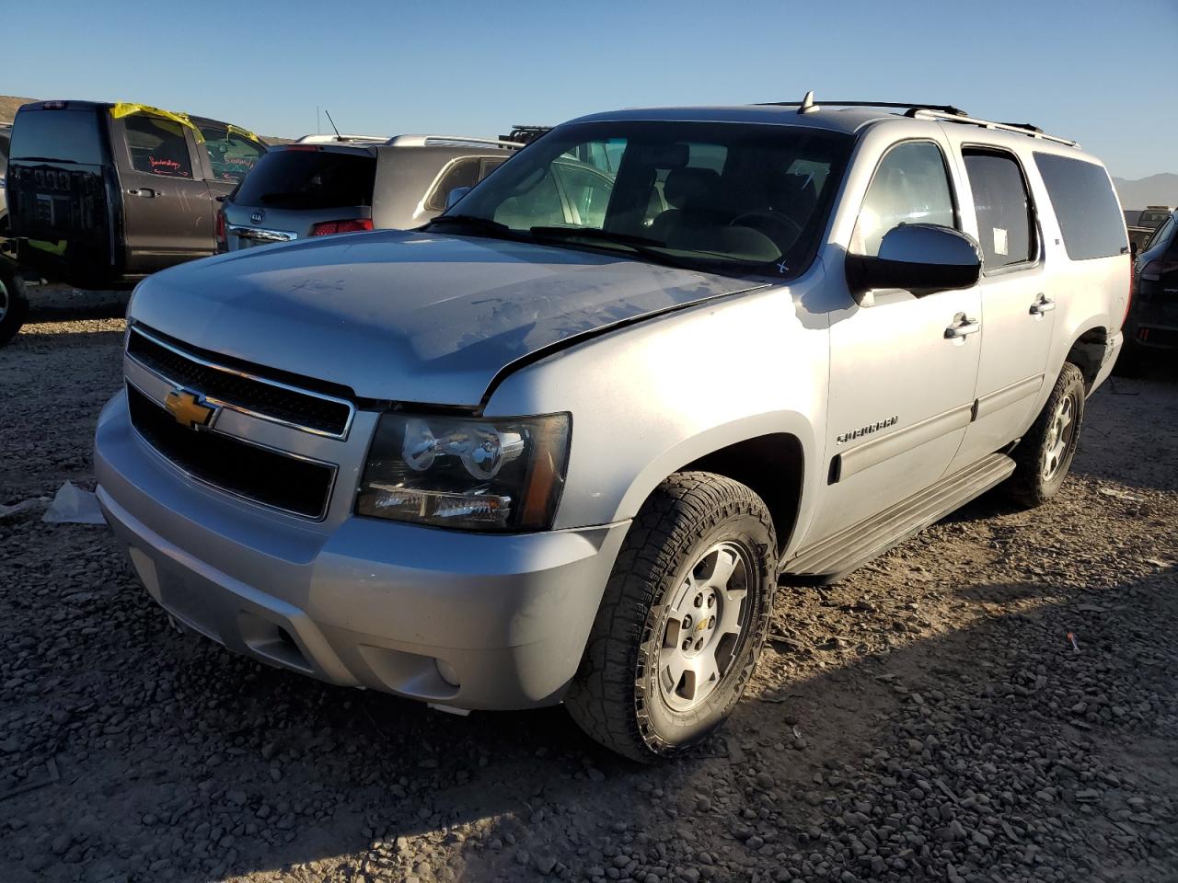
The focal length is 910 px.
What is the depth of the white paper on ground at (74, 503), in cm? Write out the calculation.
Edges: (42, 519), (104, 519)
True span: about 27.7 cm
Apparent span = 104 - 42 = 62 px
Distance = focal length * true span / apparent span = 910 * 27.7 / 62 = 406.6 cm
